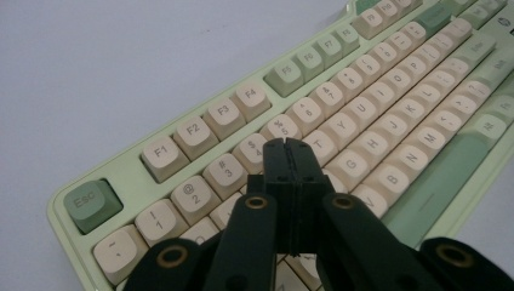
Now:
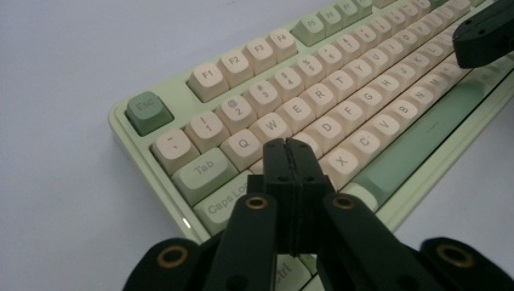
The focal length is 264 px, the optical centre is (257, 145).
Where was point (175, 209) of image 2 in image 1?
out of view
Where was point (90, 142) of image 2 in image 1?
[38, 222]
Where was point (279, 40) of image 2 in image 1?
[247, 97]
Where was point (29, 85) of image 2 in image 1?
out of view
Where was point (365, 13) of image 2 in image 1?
[351, 48]
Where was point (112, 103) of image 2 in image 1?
[66, 169]
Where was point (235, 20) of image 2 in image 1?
[208, 53]
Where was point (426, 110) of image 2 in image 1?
[419, 175]
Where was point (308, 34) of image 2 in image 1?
[283, 84]
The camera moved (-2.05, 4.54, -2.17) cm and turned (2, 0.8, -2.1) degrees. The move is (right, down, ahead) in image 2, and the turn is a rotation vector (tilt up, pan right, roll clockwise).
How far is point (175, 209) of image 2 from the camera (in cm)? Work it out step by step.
Same point in image 1: out of view, so can't triangulate
Estimated depth ≈ 11.9 cm
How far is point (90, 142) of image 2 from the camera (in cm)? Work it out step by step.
Same point in image 1: (38, 222)
Lens distortion: small
With the camera's turn undone = (38, 222) rotated by (-2, -0.8, 2.1) degrees = (26, 225)
Disparity in y = 225 − 142 = 83 px
Pixels from centre = 225 − 145 = 80 px
Depth = (focal length × move down − pixels from centre × move ahead) / disparity = (264 × 4.54 − 80 × (-2.17)) / 83 = (1198.56 − (-173.6)) / 83 = 1372.16 / 83 = 16.5 cm
